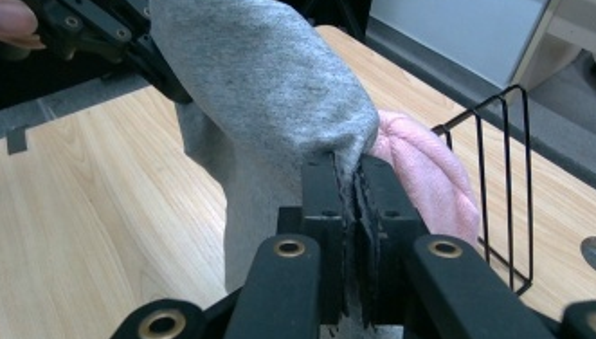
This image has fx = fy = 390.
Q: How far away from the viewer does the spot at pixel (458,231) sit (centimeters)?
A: The spot at pixel (458,231) sits about 24.0 cm away.
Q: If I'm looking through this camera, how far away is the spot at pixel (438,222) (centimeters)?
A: It's about 23.0 cm away.
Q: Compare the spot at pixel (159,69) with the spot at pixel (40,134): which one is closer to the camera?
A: The spot at pixel (159,69) is nearer the lens.
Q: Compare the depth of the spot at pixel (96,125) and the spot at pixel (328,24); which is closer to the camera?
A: the spot at pixel (96,125)
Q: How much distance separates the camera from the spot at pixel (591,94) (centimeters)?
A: About 156.2 cm from the camera.
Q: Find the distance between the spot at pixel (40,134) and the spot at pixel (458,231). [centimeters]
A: I'd say 51.4 cm.
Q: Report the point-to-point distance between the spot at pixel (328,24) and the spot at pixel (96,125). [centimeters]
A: It's about 127.4 cm.
